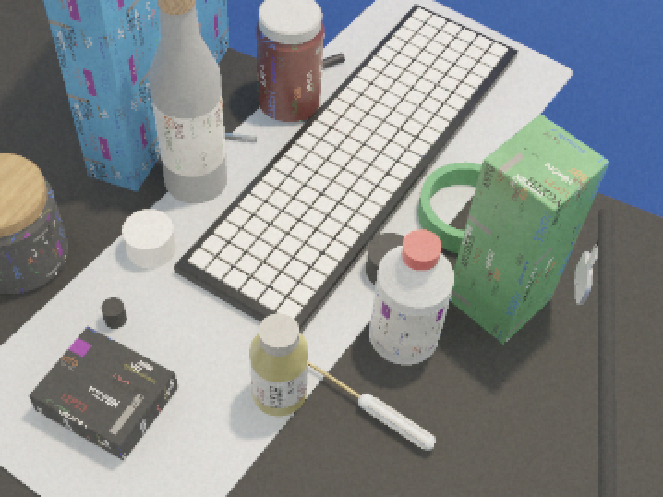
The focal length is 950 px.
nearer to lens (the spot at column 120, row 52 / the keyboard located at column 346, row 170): The spot at column 120, row 52
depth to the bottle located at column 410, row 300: 29.2 inches
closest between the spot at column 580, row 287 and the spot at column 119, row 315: The spot at column 580, row 287
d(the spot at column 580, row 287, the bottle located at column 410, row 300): 7.5 inches
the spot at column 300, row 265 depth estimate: 33.4 inches
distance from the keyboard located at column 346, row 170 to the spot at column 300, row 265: 4.8 inches
